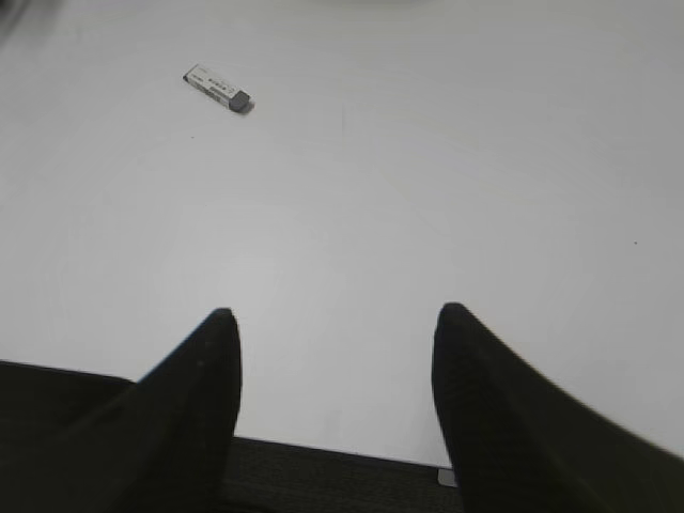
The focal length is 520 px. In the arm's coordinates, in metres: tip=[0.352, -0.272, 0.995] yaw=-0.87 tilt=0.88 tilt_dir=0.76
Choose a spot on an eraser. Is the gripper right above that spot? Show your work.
Eraser: pixel (200, 77)
Going straight down, the gripper lands at: (359, 436)
Offset right in the picture ≈ -0.119 m
Offset up in the picture ≈ 0.269 m
Picture right, in the arm's axes = (cos(yaw), sin(yaw)) = (cos(-0.87), sin(-0.87)) = (0.645, -0.764)
Picture up, in the arm's axes = (-sin(yaw), cos(yaw)) = (0.764, 0.645)
Move = offset right * picture right + offset up * picture up = -0.119 * (0.645, -0.764) + 0.269 * (0.764, 0.645) = (0.129, 0.264) m
Target = tip + move = (0.352, -0.272) + (0.129, 0.264) = (0.481, -0.008) m
Distance to move = sqrt(0.129^2 + 0.264^2) = 0.294 m
Lined up (within 0.02 m)? 0.294 >= 0.02, so no
